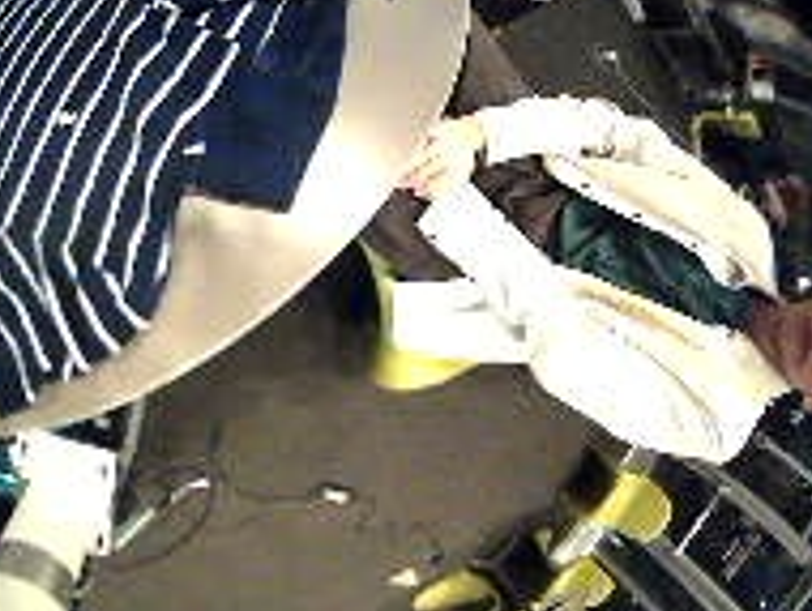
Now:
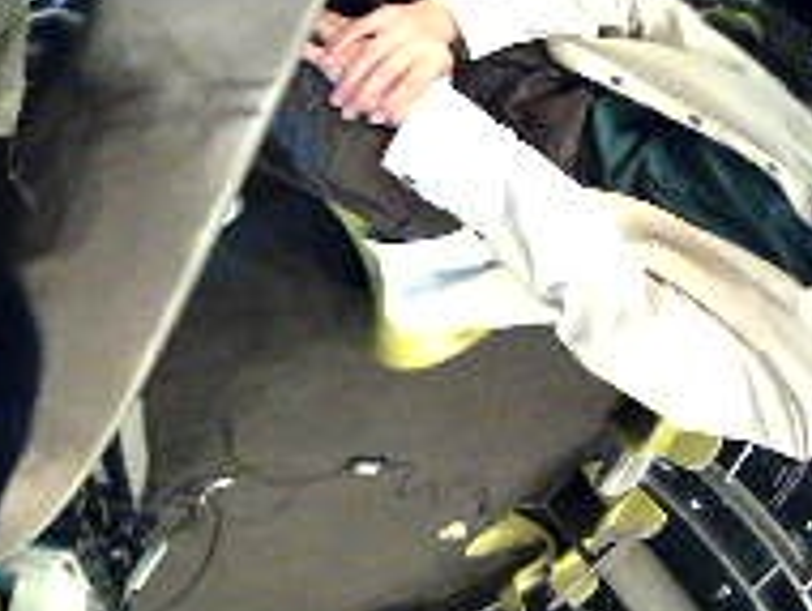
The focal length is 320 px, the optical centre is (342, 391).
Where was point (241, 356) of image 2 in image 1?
[246, 365]
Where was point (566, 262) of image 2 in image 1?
[532, 302]
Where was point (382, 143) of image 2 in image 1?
[419, 211]
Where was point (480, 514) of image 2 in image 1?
[433, 565]
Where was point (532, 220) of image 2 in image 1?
[511, 270]
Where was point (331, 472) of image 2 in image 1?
[300, 494]
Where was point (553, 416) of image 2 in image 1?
[511, 478]
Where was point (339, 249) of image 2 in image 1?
[350, 293]
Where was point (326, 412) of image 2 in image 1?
[309, 433]
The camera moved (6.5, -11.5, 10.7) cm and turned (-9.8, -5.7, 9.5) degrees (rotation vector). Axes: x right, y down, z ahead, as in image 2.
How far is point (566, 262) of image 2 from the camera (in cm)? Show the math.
In image 1: (532, 302)
Lens distortion: too large to triangulate
Depth by eye ≈ 22.7 cm
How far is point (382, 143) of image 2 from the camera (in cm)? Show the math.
In image 1: (419, 211)
Lens distortion: too large to triangulate
Depth by eye ≈ 25.2 cm
